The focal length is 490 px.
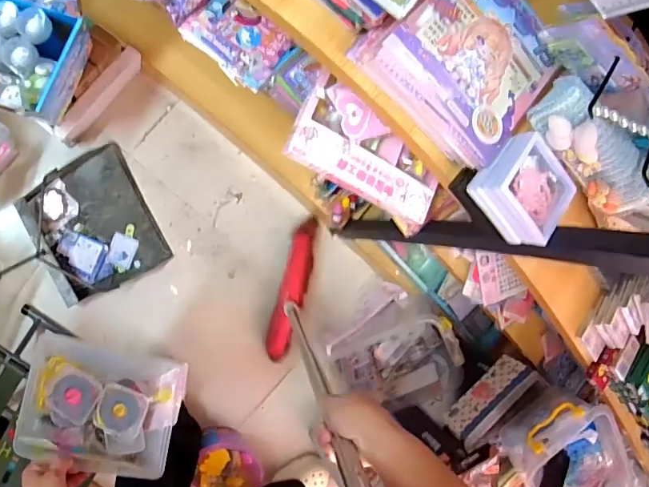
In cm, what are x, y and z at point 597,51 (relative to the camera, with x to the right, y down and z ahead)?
(29.0, -21.1, 43.4)

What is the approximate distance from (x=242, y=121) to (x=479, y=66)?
0.62 m

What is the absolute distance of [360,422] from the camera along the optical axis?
1.449ft

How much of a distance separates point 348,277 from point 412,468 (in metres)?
0.79

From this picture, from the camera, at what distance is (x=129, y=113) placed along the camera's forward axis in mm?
1002

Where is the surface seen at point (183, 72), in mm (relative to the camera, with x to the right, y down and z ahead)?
(-284, -369, 973)

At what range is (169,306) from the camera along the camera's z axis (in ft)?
3.49

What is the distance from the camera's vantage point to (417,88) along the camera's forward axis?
49.7cm

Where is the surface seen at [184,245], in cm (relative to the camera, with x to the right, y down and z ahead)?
(-30.7, 0.1, 105.8)

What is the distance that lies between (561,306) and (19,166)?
43.07 inches

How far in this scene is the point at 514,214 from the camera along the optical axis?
514mm

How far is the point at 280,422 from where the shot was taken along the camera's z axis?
3.941ft

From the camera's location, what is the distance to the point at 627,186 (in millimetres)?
493

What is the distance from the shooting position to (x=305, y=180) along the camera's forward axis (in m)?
1.08

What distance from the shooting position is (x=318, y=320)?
1142mm
